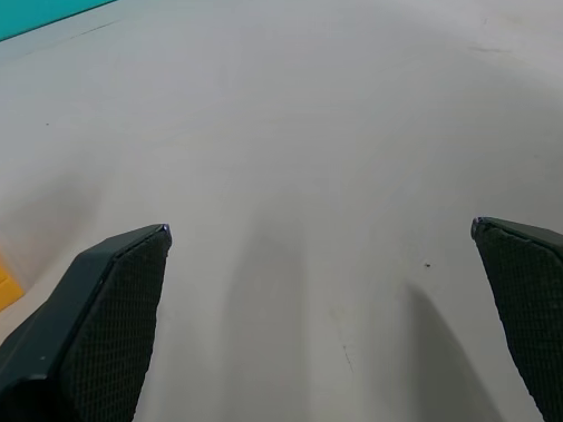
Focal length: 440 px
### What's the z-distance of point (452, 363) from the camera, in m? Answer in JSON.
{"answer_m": 0.101}

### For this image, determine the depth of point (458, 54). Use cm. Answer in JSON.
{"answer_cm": 20.0}

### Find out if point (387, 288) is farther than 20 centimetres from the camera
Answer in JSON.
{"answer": false}

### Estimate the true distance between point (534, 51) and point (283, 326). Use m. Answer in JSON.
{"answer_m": 0.173}

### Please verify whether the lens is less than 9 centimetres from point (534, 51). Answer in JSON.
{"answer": false}

